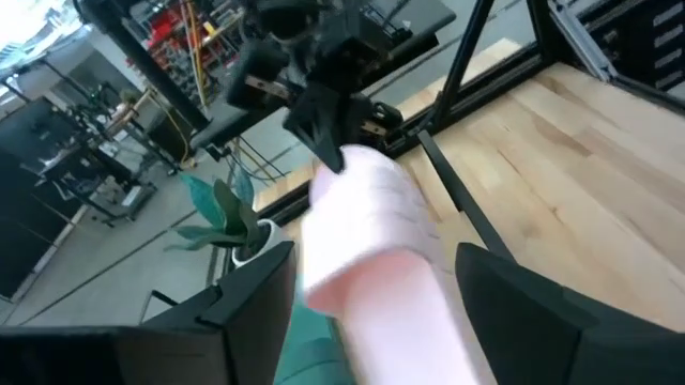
point (462,163) vs point (116,102) farther: point (116,102)
distance from camera to point (460,277): 103 mm
distance camera to point (461,140): 646 mm
depth reading for point (270,213): 791 mm
measured depth of point (77,92): 4049 mm
point (270,213) ↔ point (462,163) distance: 431 mm
point (82,311) depth (from camera): 3119 mm
real distance point (116,102) to point (82,311): 2575 mm
